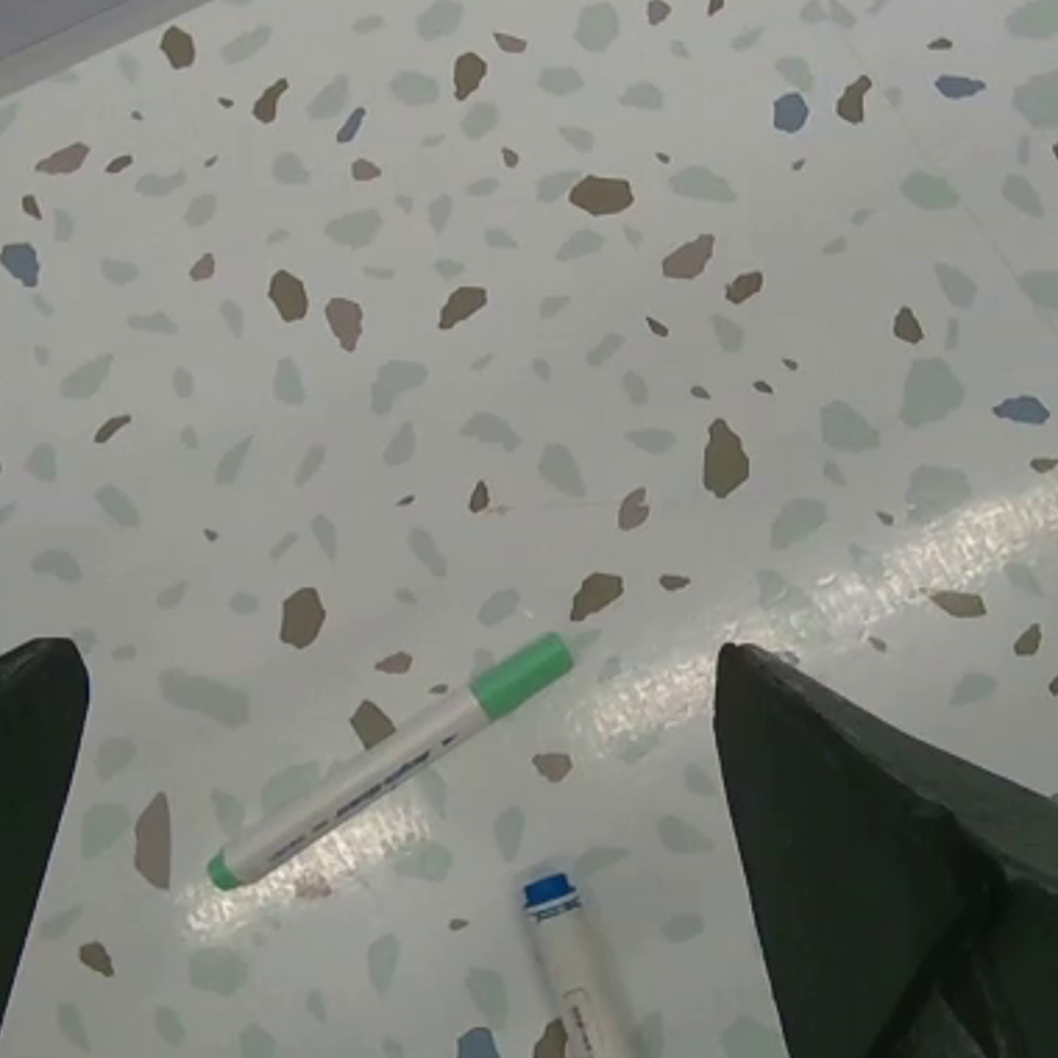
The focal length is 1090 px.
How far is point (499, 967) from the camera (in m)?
0.30
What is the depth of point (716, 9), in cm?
38.7
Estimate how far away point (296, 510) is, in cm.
35.1
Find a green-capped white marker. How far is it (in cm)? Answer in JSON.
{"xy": [527, 672], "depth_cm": 32.0}
